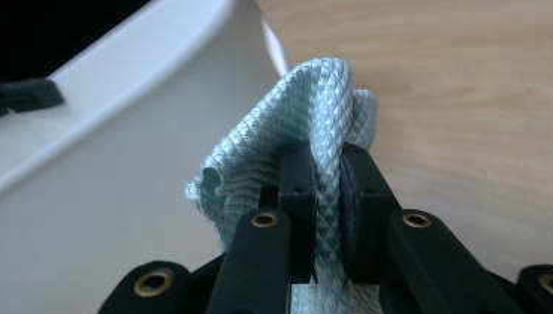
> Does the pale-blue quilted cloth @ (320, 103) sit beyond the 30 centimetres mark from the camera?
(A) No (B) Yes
A
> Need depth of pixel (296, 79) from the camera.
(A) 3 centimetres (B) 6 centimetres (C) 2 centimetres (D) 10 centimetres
D
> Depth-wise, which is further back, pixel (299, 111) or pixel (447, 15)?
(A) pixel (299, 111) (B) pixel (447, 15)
B
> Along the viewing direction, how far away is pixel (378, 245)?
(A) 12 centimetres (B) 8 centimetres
B
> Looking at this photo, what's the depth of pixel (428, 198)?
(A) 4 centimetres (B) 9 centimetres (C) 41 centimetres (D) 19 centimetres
D
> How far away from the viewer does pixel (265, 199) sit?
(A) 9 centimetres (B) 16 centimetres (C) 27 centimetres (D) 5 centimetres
A
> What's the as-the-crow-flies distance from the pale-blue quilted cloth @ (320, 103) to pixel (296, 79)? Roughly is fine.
1 centimetre
